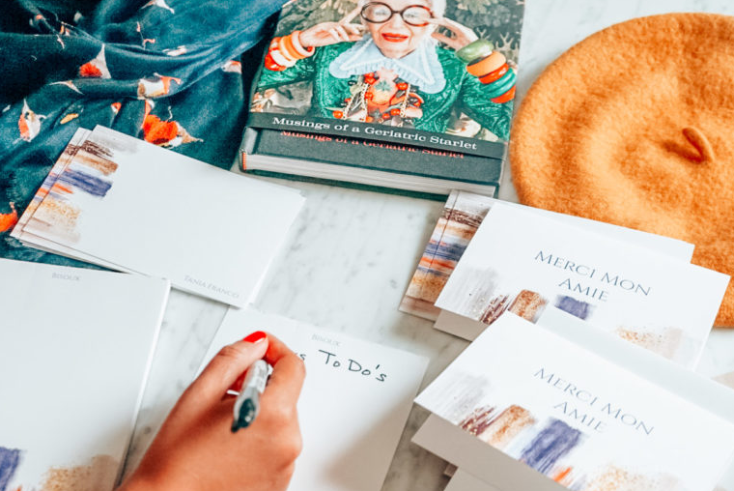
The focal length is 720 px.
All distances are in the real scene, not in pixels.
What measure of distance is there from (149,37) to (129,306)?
341 millimetres

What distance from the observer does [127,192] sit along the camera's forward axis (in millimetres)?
728

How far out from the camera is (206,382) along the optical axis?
1.83ft

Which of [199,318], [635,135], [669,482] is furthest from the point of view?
[635,135]

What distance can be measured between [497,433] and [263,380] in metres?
0.18

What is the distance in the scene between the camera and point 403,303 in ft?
2.24

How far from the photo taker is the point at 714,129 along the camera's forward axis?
795 millimetres

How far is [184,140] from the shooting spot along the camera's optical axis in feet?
2.55

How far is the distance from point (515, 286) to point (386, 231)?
0.15 metres

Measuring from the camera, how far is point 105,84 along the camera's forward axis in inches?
30.9

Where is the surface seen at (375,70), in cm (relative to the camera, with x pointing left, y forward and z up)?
(-1, 79, 19)

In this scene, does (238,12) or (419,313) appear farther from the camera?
(238,12)

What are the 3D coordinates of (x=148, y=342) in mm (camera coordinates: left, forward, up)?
(195, 633, -87)

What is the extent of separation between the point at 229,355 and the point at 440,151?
12.5 inches

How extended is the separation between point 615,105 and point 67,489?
657mm

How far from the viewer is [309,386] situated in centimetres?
61

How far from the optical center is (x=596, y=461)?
1.65ft

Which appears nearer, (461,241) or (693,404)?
(693,404)

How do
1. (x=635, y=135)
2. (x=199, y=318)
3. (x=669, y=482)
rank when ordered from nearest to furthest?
(x=669, y=482), (x=199, y=318), (x=635, y=135)

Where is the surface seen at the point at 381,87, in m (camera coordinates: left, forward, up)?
(-0.02, 0.78, 0.17)

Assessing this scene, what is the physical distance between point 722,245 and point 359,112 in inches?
15.1

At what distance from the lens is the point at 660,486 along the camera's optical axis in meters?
0.50
